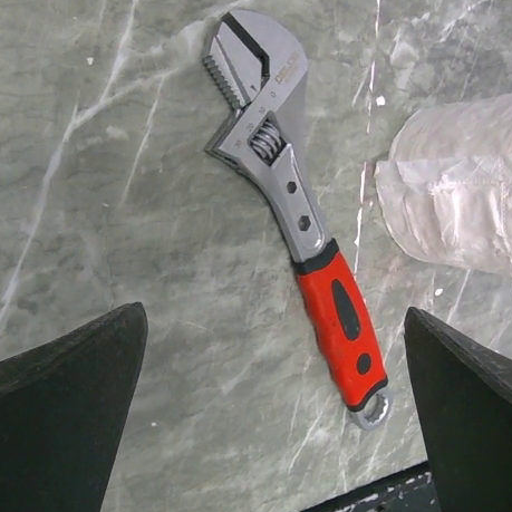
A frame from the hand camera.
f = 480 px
Q: If the image is rotated 180 degrees, which side of the red handle does the roll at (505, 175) end up on: right or left?
A: left
Q: Pulling a blind down over this picture from the top, which disappears first: the red handle or the roll?
A: the roll
Q: Sweeping the roll closer to the red handle: fingers go on which side of the roll, right or left, in the camera view?
A: right
